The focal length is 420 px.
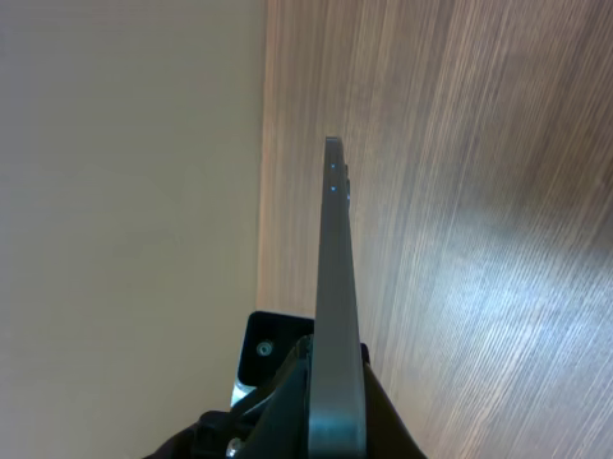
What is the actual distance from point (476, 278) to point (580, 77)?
18.2 centimetres

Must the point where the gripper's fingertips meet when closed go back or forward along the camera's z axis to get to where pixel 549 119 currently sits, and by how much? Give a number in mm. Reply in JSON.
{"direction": "forward", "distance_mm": 189}

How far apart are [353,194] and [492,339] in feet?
0.668

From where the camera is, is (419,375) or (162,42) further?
(419,375)

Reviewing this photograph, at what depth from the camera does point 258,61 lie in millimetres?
498

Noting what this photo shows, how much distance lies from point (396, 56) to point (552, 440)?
1.220 feet

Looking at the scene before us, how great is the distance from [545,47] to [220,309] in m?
0.533

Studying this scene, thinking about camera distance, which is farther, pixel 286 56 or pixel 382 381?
pixel 382 381

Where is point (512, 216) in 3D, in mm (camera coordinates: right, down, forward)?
(168, -11, 326)

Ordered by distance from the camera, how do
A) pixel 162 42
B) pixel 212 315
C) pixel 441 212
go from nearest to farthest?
1. pixel 441 212
2. pixel 162 42
3. pixel 212 315

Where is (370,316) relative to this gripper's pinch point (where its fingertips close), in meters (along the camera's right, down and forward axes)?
(0.072, 0.070, 0.399)

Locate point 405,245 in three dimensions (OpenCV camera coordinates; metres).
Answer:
(0.102, 0.016, 0.421)

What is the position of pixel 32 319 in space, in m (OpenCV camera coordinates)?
(-0.285, 0.094, 0.448)

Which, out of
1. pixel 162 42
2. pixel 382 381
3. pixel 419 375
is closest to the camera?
pixel 162 42

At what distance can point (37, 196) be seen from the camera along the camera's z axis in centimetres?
40.0

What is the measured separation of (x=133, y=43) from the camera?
39.8cm

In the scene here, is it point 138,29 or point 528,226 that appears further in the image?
point 138,29

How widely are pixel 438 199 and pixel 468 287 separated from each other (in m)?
0.087

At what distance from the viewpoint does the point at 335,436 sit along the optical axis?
0.224 ft

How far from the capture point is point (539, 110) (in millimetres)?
288

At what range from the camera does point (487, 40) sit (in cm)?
30.2

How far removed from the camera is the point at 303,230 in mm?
545

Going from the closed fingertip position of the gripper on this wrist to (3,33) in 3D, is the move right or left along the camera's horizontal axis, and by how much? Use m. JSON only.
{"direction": "left", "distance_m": 0.240}

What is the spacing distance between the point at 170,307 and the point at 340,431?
1.785 feet

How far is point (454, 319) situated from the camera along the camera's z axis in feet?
1.314

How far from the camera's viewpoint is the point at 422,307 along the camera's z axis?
428 mm

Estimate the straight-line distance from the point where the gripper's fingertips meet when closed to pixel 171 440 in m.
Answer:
0.131
